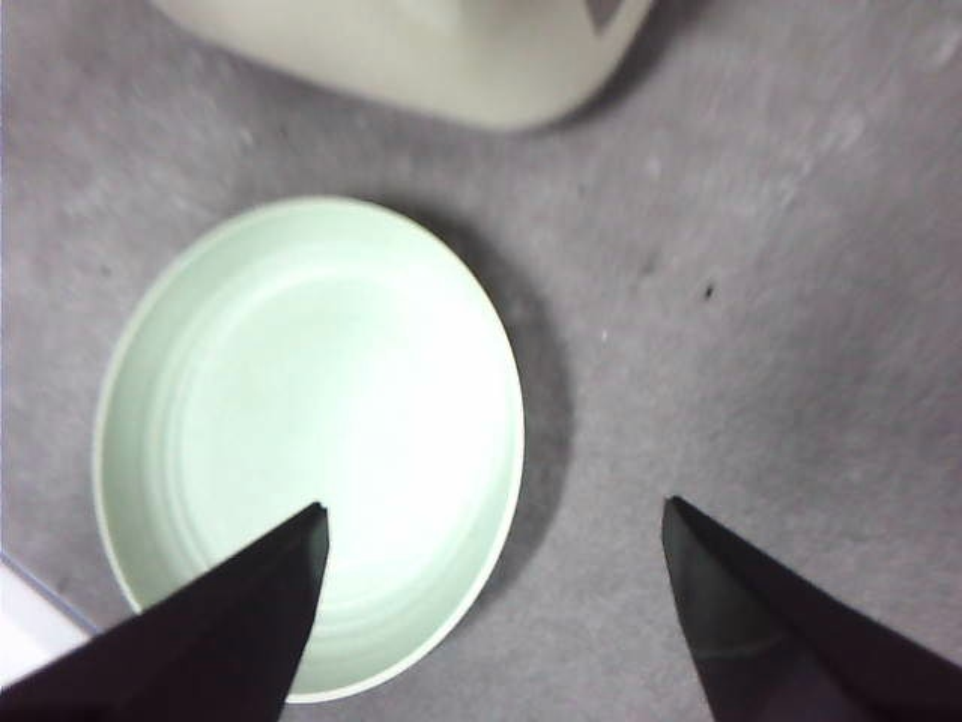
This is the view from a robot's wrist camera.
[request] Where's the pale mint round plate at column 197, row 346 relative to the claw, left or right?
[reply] Left.
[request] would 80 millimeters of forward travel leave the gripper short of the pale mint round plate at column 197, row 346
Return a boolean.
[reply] True
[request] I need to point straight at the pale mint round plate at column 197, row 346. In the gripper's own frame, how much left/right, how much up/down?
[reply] 135 millimeters to the left, 35 millimeters down.
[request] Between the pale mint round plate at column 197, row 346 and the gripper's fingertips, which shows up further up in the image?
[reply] The pale mint round plate at column 197, row 346.
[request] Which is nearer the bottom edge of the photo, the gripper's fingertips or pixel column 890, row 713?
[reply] Pixel column 890, row 713.
